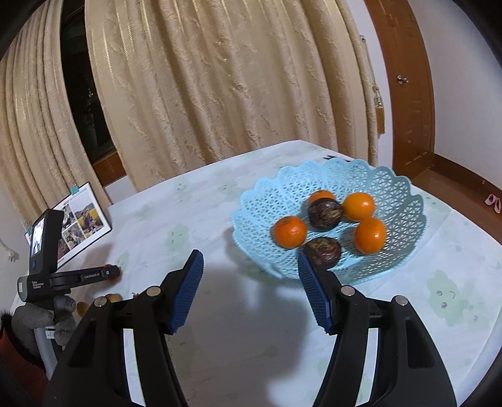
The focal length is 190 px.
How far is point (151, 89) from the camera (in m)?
0.488
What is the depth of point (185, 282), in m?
0.085
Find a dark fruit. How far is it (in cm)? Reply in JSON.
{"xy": [325, 211], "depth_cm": 20.4}
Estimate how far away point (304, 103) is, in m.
0.707
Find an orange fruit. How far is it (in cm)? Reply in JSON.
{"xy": [290, 229], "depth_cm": 19.9}
